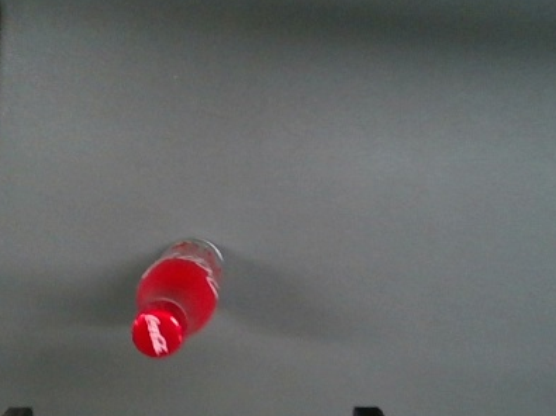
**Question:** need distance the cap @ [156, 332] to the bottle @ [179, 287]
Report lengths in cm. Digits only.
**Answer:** 4.3

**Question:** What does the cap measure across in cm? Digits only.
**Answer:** 2.6

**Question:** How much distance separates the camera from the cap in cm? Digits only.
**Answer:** 27.6

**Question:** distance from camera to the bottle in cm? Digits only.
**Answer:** 31.3

